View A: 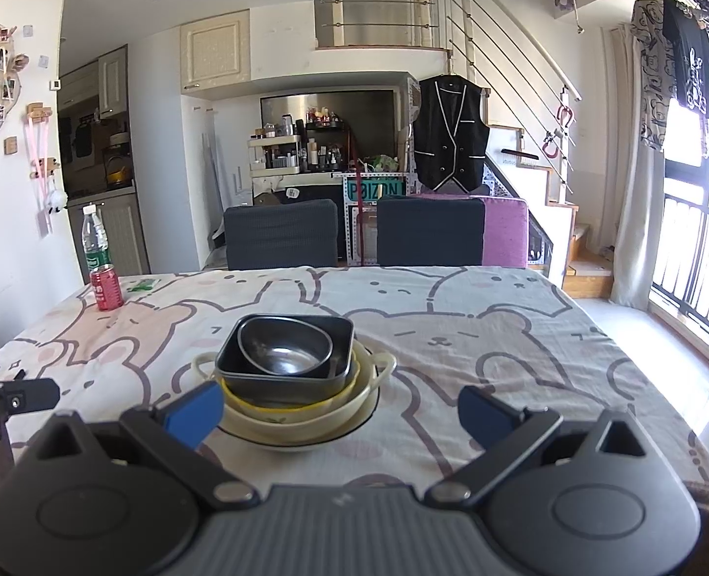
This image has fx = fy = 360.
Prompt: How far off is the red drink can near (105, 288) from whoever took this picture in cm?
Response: 64.6

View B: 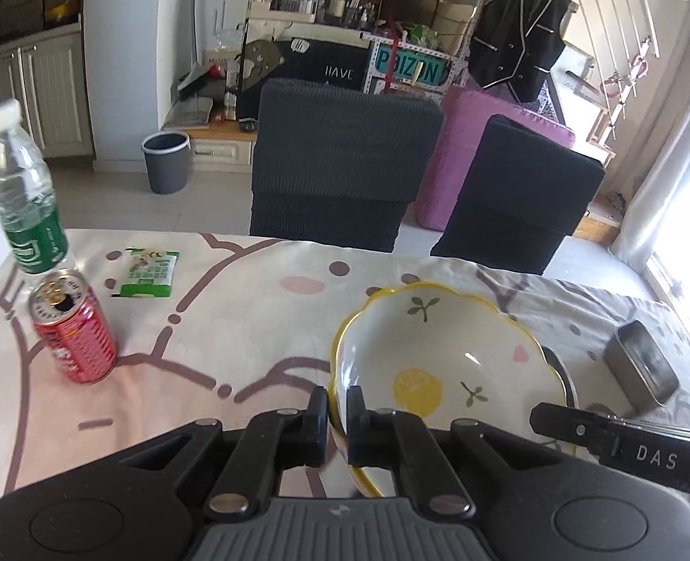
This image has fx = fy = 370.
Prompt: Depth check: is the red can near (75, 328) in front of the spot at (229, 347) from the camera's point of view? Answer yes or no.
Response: yes

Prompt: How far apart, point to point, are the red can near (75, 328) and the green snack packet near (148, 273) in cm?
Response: 14.9

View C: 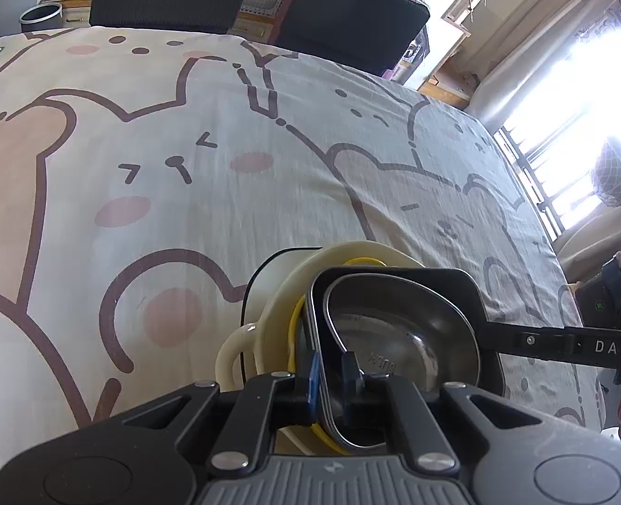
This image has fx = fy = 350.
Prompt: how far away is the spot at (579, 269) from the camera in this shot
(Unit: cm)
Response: 171.1

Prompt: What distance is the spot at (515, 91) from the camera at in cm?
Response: 214.4

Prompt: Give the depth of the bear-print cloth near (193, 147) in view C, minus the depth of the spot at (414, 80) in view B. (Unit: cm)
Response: -127.1

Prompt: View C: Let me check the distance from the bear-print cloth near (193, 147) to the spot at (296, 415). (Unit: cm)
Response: 29.7

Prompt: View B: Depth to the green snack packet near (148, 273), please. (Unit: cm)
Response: 37.5

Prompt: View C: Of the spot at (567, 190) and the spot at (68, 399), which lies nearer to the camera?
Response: spot at (68, 399)

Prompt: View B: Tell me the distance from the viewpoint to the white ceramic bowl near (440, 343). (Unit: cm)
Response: 20.4

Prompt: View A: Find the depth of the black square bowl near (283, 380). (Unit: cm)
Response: 32.3

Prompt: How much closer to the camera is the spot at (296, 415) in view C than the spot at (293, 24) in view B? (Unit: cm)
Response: 140.2

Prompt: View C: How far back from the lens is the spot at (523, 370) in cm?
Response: 35.6

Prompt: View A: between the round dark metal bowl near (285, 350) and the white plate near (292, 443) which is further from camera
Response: round dark metal bowl

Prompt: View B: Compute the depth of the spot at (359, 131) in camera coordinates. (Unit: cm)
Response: 72.1

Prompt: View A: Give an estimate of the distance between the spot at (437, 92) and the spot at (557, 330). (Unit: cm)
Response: 173.6

